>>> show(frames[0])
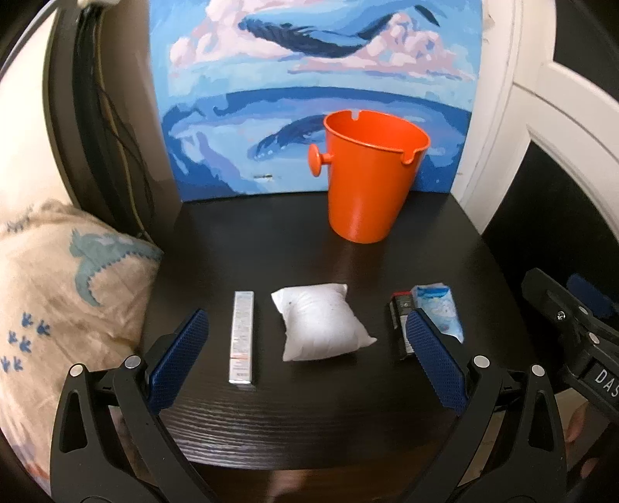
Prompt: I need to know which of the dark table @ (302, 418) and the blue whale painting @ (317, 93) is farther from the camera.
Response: the blue whale painting

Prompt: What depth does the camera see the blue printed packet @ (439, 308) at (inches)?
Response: 9.0 inches

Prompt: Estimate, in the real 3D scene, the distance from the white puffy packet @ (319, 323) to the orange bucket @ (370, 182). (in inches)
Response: 5.7 inches

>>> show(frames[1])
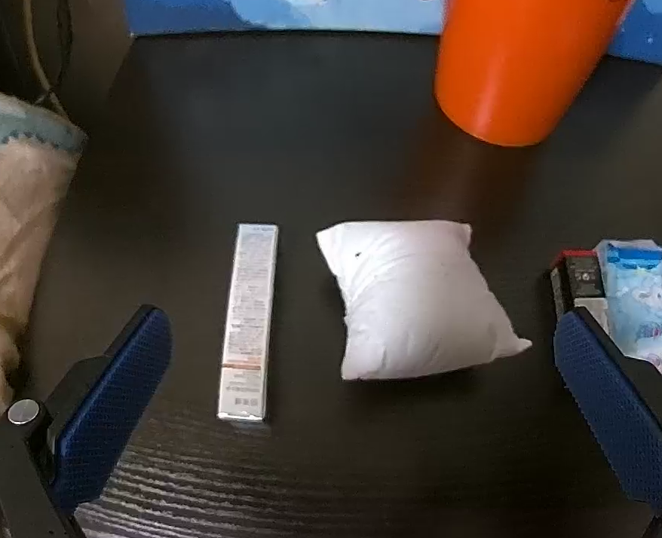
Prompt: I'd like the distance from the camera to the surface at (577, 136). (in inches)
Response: 11.0 inches

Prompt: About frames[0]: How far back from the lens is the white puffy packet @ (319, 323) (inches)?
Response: 7.1 inches

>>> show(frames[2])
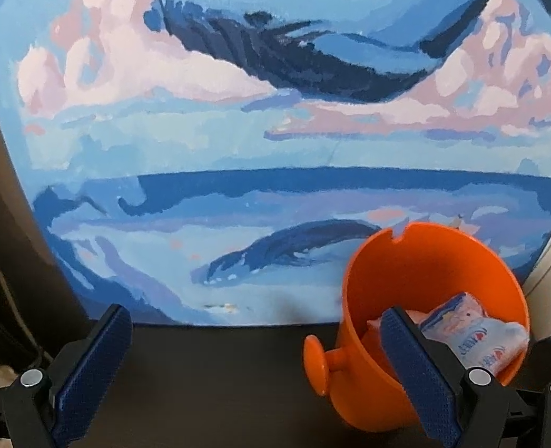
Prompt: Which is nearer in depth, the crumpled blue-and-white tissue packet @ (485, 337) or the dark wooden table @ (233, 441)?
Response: the crumpled blue-and-white tissue packet

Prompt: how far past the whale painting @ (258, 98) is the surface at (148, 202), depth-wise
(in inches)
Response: 1.5 inches

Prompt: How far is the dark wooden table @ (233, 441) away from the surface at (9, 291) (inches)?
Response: 10.8 inches

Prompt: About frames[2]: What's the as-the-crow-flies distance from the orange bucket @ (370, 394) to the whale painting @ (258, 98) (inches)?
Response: 6.9 inches

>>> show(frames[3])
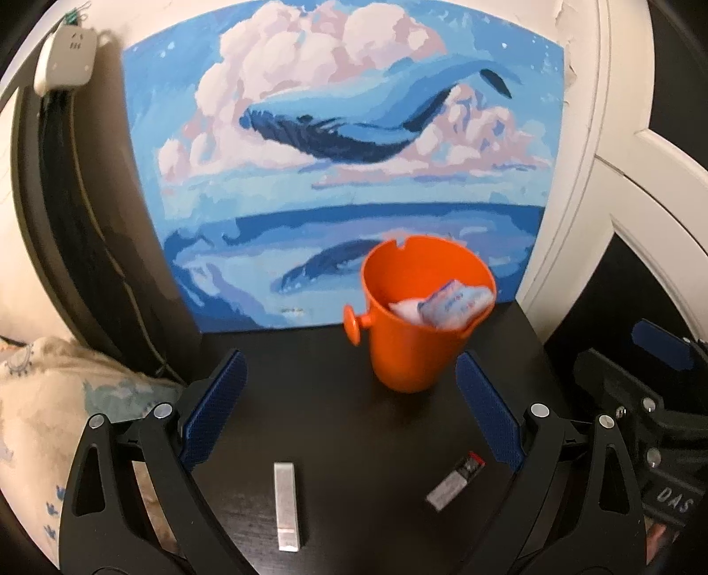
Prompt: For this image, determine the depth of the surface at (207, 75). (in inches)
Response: 6.5 inches

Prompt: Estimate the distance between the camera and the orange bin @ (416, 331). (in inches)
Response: 7.6 inches

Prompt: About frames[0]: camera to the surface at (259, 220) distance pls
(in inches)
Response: 13.2 inches

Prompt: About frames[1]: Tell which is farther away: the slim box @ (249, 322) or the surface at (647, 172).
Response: the surface at (647, 172)

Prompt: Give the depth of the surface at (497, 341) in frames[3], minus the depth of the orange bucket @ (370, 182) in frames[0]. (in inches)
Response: 4.3 inches

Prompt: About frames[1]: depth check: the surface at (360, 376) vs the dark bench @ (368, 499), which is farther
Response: the dark bench @ (368, 499)

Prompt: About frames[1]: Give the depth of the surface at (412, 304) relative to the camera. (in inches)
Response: 6.7 inches

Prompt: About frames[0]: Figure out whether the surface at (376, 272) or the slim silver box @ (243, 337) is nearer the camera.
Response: the slim silver box @ (243, 337)

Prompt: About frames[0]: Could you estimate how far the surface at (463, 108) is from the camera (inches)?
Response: 10.8 inches

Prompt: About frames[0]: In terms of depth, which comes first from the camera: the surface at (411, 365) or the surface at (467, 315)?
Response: the surface at (411, 365)

